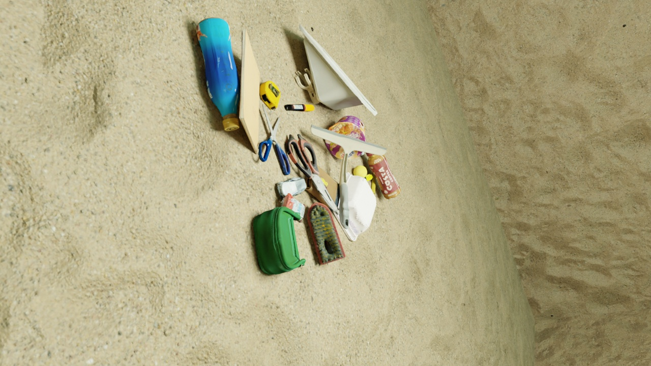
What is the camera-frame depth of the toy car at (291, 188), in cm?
105.5
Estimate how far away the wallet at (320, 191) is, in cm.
118.1
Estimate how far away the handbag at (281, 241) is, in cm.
94.9
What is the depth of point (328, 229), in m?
1.077
